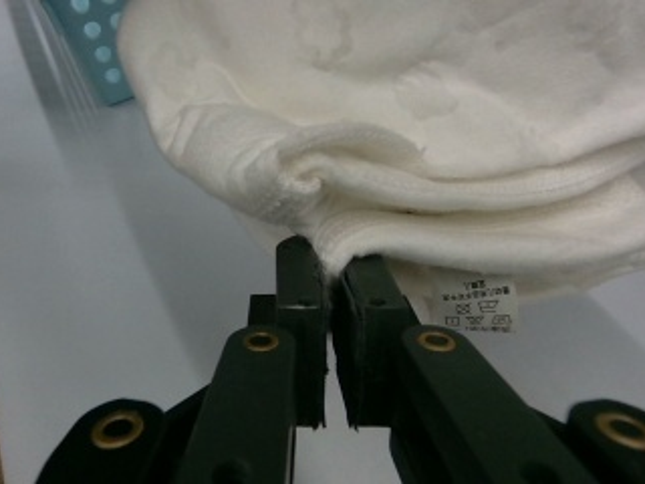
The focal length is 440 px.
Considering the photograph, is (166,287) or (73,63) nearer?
(166,287)

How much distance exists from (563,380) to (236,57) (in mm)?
179

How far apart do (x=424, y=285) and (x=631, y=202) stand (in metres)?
0.06

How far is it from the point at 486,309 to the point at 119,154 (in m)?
0.22

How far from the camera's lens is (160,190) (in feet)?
0.78

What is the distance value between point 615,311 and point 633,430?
0.17 m

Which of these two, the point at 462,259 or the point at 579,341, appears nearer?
the point at 462,259

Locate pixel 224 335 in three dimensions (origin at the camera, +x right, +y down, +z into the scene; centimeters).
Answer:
(-4.4, 4.2, 19.5)

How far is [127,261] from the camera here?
21.6 centimetres

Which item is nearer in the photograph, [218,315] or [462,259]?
[462,259]

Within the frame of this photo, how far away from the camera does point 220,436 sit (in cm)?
5.0

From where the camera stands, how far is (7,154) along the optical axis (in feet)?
0.83

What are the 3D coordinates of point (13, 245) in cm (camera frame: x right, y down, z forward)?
(-16.5, 0.2, 22.0)

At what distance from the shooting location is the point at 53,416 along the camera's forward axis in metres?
0.18

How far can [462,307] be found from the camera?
0.12m

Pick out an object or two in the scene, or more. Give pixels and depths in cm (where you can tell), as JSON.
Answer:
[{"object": "care label", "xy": [476, 301], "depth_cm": 11.9}, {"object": "towel", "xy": [466, 122]}]

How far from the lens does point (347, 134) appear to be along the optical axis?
0.312 ft

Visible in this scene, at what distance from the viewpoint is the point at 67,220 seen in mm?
228
